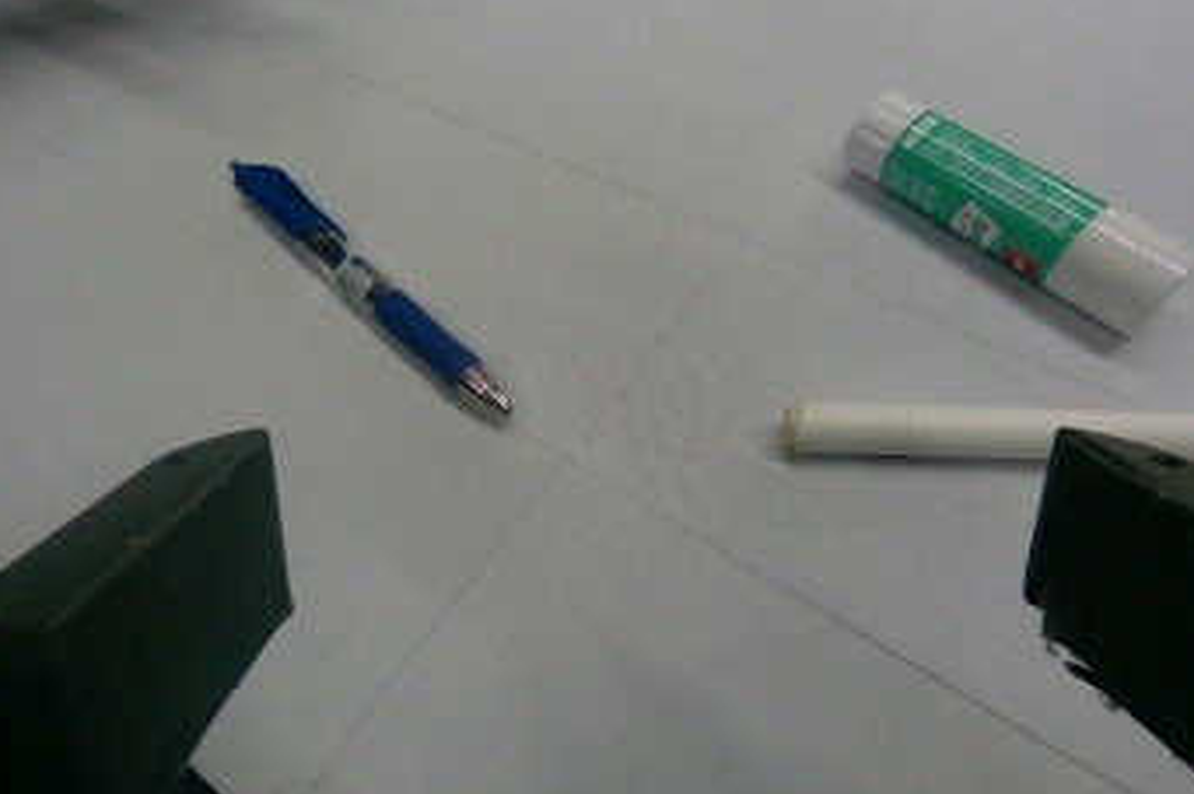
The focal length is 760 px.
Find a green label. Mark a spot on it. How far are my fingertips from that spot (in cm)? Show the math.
Where the fingertips would meet: pixel (643, 452), depth ≈ 11.2 cm
Green label: pixel (1017, 204), depth ≈ 20.6 cm
Forward = object depth − fingertip depth = 20.6 − 11.2 = 9.4 cm
Right of the fingertips ≈ 10.9 cm
Down from the fingertips ≈ -6.2 cm
Straight-line distance = √(forward² + right² + down²) = √(9.4² + 10.9² + (-6.2)²) = 15.7 cm
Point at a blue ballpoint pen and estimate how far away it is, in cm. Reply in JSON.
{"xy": [369, 292], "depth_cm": 22.7}
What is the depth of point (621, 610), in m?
0.18
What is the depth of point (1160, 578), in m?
0.07
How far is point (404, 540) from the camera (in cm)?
19.5
